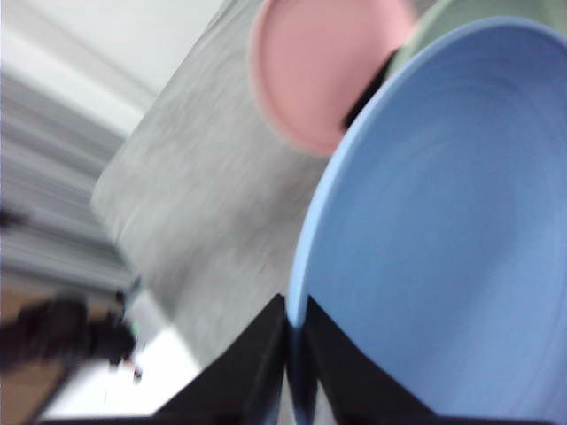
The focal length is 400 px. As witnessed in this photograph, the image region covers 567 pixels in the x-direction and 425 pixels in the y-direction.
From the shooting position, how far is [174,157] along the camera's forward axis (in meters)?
0.712

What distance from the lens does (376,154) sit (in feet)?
0.440

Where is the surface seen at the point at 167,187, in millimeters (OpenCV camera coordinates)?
(-211, -41, 690)

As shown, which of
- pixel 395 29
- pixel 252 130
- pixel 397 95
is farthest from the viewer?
pixel 252 130

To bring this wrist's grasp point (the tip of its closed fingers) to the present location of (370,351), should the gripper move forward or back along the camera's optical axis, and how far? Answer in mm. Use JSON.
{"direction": "forward", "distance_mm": 24}

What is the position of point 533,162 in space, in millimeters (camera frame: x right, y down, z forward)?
(106, -21, 176)

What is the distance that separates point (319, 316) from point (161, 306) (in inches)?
21.22

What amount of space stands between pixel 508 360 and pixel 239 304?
1.233ft

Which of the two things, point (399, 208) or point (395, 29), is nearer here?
point (399, 208)

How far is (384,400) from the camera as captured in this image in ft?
0.228

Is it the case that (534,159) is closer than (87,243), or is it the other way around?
(534,159)

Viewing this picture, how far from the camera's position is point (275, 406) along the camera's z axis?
3.89 inches

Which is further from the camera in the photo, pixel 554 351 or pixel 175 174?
pixel 175 174

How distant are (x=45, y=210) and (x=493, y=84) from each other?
160.7cm

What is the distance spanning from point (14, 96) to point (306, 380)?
147.3 cm

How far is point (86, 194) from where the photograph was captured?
1515 millimetres

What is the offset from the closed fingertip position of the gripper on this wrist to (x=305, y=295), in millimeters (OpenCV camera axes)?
(3, -8, -20)

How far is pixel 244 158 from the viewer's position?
610 mm

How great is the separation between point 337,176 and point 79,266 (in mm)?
1785

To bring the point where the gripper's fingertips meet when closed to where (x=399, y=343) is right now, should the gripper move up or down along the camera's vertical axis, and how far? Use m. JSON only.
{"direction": "down", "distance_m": 0.022}

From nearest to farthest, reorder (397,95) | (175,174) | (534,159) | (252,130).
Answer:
(397,95) → (534,159) → (252,130) → (175,174)

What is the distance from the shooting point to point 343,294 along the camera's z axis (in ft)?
0.448

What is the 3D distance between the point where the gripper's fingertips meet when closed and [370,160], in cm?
5.4

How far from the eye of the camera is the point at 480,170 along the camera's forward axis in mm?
164

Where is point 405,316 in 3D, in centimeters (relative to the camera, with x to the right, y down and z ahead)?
(4.5, 4.1, 15.6)

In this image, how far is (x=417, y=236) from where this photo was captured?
0.155m

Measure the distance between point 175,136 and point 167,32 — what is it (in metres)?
0.895
